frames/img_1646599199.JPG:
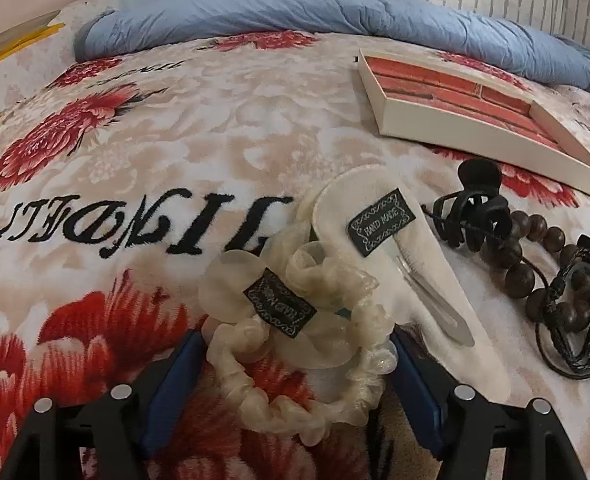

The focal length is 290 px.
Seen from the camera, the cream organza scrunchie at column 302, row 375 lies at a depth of 10.4cm.
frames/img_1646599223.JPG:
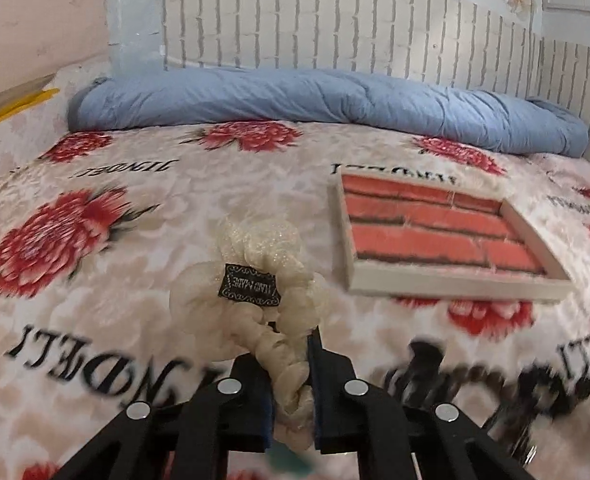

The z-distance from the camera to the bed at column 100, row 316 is 23.4cm.
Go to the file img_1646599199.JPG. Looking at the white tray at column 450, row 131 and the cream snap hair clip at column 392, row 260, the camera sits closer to the cream snap hair clip.
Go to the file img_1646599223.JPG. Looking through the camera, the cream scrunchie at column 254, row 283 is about 11.4cm away.
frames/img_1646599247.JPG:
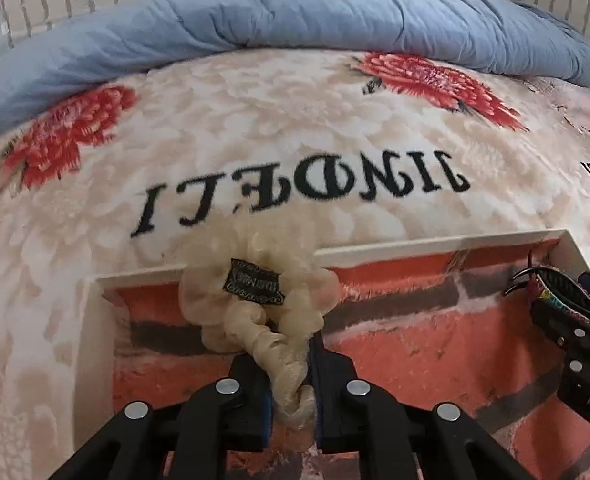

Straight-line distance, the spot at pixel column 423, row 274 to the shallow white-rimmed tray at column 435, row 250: 1.8cm.
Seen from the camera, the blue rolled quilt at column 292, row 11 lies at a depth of 38.2cm.
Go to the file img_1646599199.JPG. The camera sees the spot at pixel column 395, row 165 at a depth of 21.0cm.
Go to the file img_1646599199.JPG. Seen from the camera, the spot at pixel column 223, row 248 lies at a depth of 15.0cm.
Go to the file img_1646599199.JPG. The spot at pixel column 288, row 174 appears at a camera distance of 19.7cm.
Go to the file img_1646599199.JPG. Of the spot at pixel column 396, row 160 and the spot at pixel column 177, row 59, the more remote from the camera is the spot at pixel column 177, row 59.
